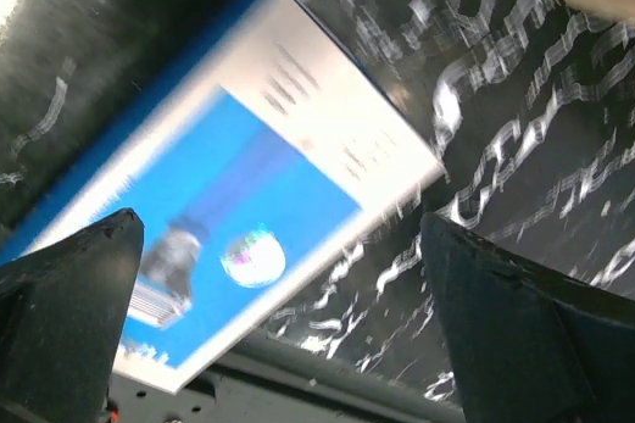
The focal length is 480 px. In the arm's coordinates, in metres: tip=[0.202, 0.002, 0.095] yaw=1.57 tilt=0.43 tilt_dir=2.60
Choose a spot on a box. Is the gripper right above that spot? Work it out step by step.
Box: at (262, 154)
Going straight down, the gripper lands at: (256, 146)
Error right in the image: about 0.003 m
Error up in the image: about -0.004 m
Image right, in the arm's axes = (cos(yaw), sin(yaw)) = (cos(1.57), sin(1.57)) = (0.001, 1.000)
Image up, in the arm's axes = (-sin(yaw), cos(yaw)) = (-1.000, 0.001)
Move = error right * image right + error up * image up = 0.003 * (0.001, 1.000) + (-0.004) * (-1.000, 0.001) = (0.004, 0.003) m
Goal = tip + move = (0.202, 0.002) + (0.004, 0.003) = (0.206, 0.005) m
Length of the move = sqrt(0.004^2 + 0.003^2) = 0.005 m
Lined up (within 0.02 m)? 0.005 < 0.02, so yes
